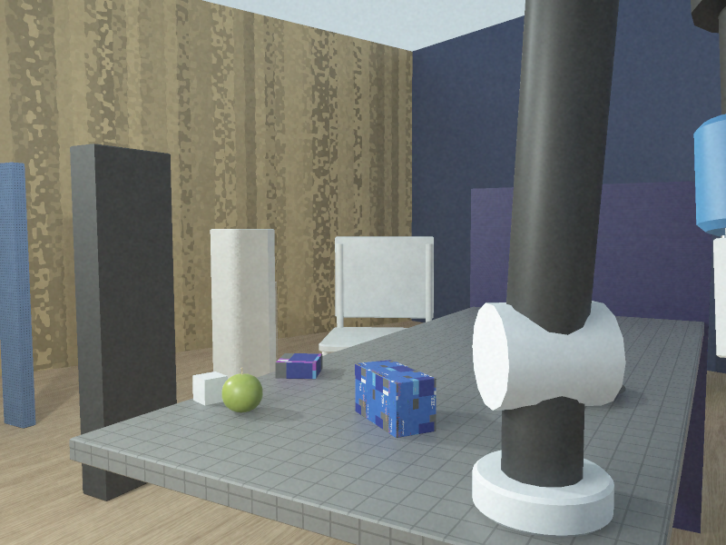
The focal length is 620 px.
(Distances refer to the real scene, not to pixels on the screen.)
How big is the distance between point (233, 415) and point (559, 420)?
50.2 centimetres

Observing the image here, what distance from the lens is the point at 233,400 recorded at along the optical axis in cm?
88.3

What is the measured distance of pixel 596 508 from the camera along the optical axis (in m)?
0.544

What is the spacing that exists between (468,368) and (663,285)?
3.024 feet

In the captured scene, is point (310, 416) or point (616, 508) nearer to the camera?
point (616, 508)

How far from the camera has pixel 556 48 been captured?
50.4 centimetres

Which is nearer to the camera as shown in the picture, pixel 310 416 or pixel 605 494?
pixel 605 494

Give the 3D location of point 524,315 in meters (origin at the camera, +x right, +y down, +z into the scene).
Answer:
(0.146, 0.039, 0.558)

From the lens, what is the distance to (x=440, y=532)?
55.0 cm

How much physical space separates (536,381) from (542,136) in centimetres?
21.2

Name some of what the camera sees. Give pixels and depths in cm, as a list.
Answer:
- block (208,387): 94.6 cm
- box (299,366): 110.6 cm

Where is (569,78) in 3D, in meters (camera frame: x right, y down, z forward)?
(0.169, -0.159, 0.504)

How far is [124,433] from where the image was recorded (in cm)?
81.6

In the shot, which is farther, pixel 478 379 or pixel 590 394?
pixel 478 379

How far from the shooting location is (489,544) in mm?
529

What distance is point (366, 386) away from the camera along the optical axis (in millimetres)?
873

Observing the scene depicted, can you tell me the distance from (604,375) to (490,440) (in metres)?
0.270

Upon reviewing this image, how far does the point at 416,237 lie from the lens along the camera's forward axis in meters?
2.595
